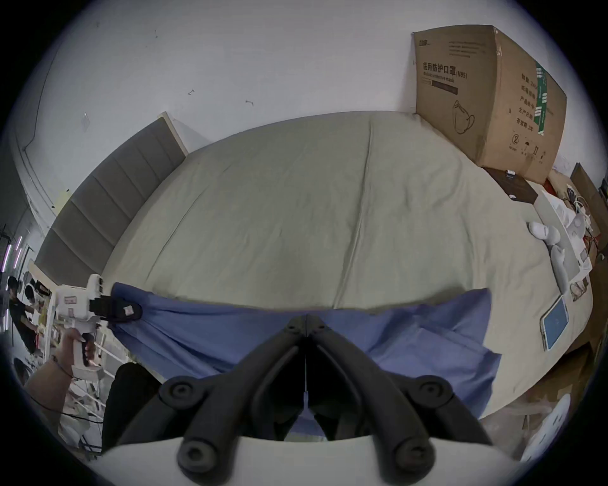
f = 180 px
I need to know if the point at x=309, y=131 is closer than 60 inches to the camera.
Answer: Yes.
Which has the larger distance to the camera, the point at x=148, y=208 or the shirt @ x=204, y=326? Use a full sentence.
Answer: Of the point at x=148, y=208 and the shirt @ x=204, y=326, the one farther from the camera is the point at x=148, y=208.
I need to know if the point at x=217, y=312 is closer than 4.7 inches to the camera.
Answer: No.
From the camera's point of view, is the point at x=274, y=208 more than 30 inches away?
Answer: No.
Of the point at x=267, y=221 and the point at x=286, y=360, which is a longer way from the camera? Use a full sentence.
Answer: Comparing the point at x=286, y=360 and the point at x=267, y=221, the more distant object is the point at x=267, y=221.
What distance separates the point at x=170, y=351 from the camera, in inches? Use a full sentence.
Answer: From where the picture was taken, the point at x=170, y=351 is about 9.2 inches away.
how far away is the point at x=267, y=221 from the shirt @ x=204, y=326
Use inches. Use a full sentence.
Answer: The Euclidean distance from the shirt @ x=204, y=326 to the point at x=267, y=221 measures 9.4 inches.
